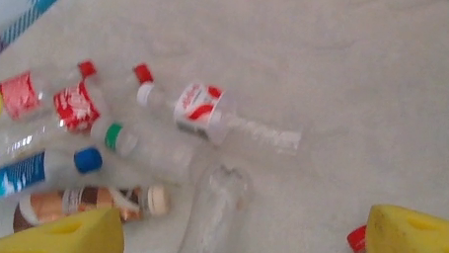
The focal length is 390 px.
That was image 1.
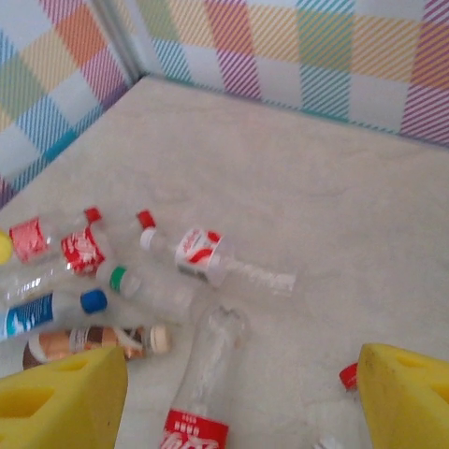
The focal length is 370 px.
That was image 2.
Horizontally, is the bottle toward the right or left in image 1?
Left.
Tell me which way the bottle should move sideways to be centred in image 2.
Right.
